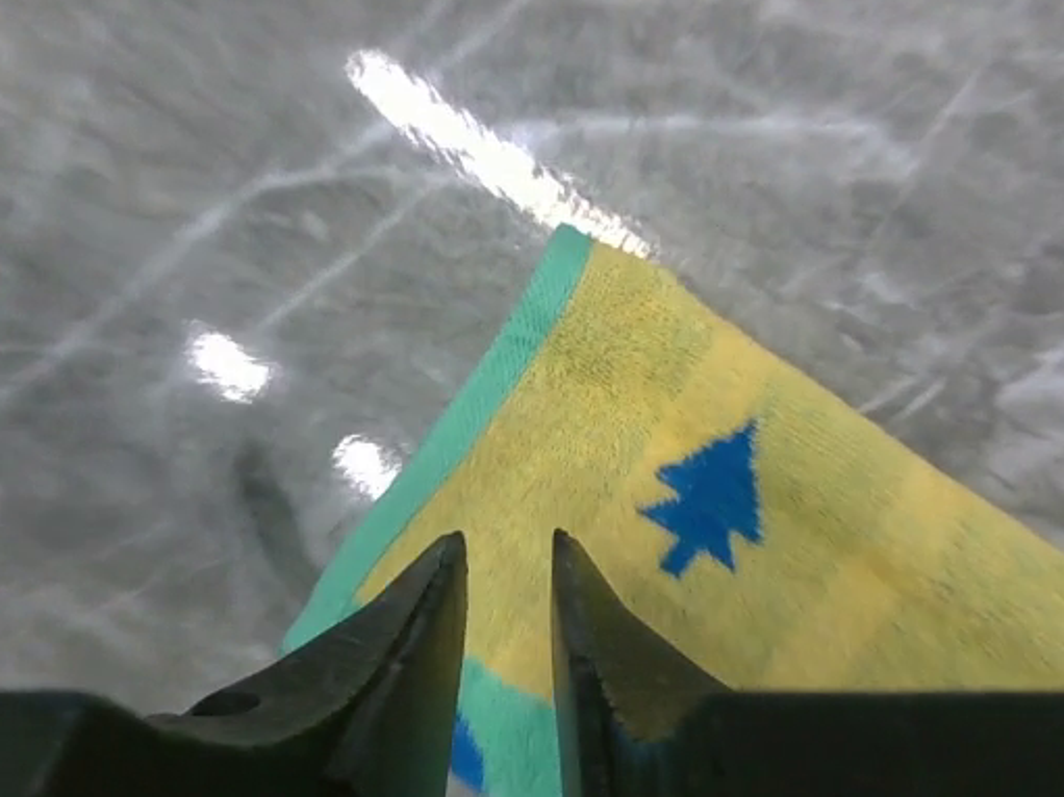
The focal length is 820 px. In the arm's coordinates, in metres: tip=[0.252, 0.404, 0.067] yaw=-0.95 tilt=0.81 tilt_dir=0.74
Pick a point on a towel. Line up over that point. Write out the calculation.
Towel: pixel (765, 527)
Going straight down, the gripper lands at: (539, 519)
Offset right in the image ≈ 0.052 m
Offset up in the image ≈ -0.001 m
Image right, in the arm's axes = (cos(yaw), sin(yaw)) = (cos(-0.95), sin(-0.95)) = (0.582, -0.813)
Image up, in the arm's axes = (-sin(yaw), cos(yaw)) = (0.813, 0.582)
Move = offset right × image right + offset up × image up = 0.052 × (0.582, -0.813) + (-0.001) × (0.813, 0.582) = (0.029, -0.043) m
Target = tip + move = (0.252, 0.404) + (0.029, -0.043) = (0.281, 0.361) m
Distance to move = √(0.029² + (-0.043)²) = 0.052 m
Lined up to begin with (within 0.02 m)? 0.052 ≥ 0.02, so no
